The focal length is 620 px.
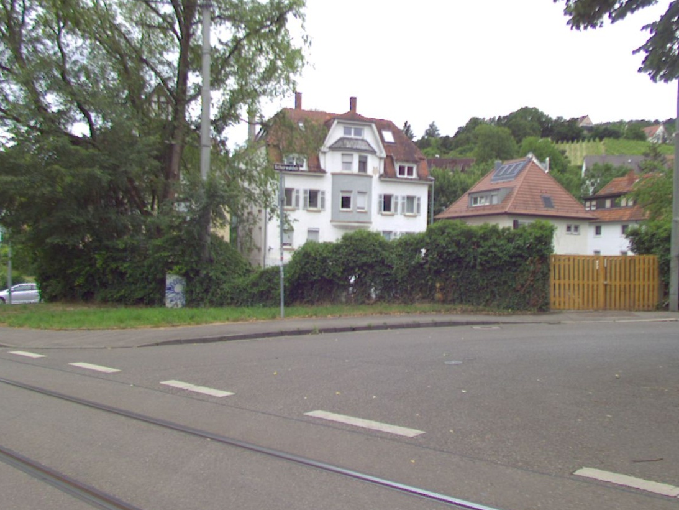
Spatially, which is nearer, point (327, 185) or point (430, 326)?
point (430, 326)

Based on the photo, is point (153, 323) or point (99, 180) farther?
point (99, 180)

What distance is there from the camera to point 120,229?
23.0 meters

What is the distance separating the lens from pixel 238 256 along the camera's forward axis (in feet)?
73.3

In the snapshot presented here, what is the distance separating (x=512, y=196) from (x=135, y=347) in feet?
162

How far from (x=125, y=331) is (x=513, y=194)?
48.7 metres

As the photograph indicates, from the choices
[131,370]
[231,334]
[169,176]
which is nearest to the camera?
[131,370]

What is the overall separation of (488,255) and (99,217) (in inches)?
543

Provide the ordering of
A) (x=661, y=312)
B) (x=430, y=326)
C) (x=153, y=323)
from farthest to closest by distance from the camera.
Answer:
(x=661, y=312), (x=430, y=326), (x=153, y=323)

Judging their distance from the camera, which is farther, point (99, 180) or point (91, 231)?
point (91, 231)

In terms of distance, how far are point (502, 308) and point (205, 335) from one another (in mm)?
9773

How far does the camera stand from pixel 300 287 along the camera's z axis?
20.2m

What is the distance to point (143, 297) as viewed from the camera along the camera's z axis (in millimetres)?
22536

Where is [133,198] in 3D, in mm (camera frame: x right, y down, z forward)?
(-8188, -2156, 24729)

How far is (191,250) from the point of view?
21254 millimetres

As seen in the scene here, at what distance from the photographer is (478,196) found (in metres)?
62.2

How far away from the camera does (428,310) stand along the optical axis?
62.5 feet

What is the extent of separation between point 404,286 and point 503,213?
38.5 metres

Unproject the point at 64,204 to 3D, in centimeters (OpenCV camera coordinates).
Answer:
(-963, -171, 2177)

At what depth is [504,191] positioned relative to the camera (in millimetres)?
59075

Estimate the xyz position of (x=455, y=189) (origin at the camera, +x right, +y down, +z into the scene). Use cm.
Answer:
(1322, -723, 7069)

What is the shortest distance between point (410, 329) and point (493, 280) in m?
4.54

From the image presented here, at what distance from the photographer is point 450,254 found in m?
19.7
